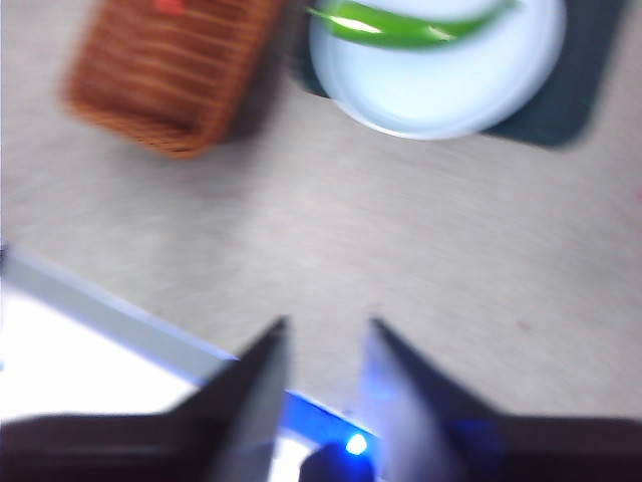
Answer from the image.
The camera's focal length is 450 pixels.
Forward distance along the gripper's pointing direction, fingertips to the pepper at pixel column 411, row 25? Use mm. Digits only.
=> 310
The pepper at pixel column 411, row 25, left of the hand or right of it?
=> right
